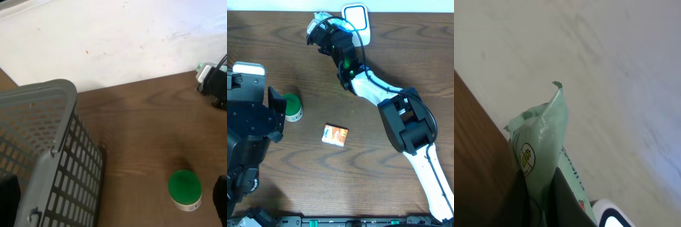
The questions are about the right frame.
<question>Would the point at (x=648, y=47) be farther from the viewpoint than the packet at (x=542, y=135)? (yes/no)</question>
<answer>Yes.</answer>
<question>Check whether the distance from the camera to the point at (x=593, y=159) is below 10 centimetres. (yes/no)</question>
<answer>No.</answer>
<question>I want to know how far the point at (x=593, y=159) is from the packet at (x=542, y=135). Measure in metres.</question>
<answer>Going straight from the point at (x=593, y=159) to the packet at (x=542, y=135) covers 0.146 metres.</answer>
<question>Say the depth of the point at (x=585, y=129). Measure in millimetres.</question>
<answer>The z-distance from the camera to the point at (x=585, y=129) is 212 millimetres.</answer>
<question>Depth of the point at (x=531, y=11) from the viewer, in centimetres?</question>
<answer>The distance between the lens and the point at (x=531, y=11) is 19.4 centimetres.</answer>
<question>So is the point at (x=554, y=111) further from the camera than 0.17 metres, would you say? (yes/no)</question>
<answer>No.</answer>
